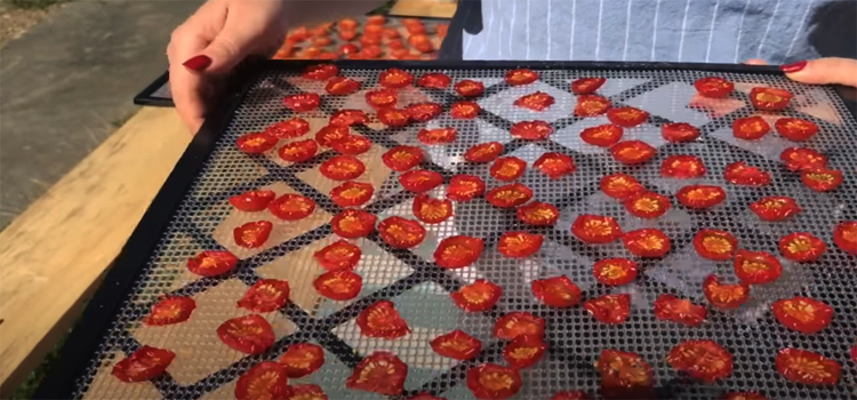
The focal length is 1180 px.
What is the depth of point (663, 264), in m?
0.534
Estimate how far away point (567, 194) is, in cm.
58.2
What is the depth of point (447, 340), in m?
0.500
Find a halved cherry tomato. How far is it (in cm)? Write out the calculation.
Location: (702, 360)
Edges: (669, 354), (731, 366)
Apparent span = √((731 − 669)² + (366 − 354)²) = 63 px
Actual span ≈ 2.6 cm
Distance from the camera = focal length × actual span ÷ apparent span = 1180 × 2.6 ÷ 63 = 48.7 cm
